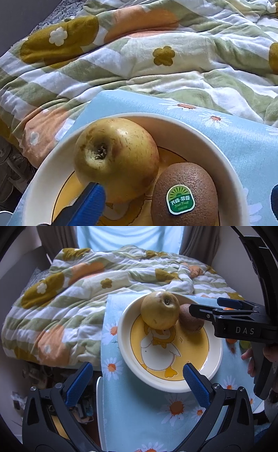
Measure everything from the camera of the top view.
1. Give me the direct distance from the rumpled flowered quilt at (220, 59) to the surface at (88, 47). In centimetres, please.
Approximately 46.5 centimetres
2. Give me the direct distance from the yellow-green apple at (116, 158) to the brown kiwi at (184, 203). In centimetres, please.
Approximately 5.5 centimetres
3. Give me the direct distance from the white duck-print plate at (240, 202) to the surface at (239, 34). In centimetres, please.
Approximately 59.2 centimetres
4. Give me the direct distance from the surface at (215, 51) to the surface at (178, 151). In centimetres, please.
Approximately 44.9 centimetres
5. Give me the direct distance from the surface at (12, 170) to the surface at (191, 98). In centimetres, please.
Approximately 112.5 centimetres
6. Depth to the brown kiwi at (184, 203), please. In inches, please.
Approximately 4.9 inches
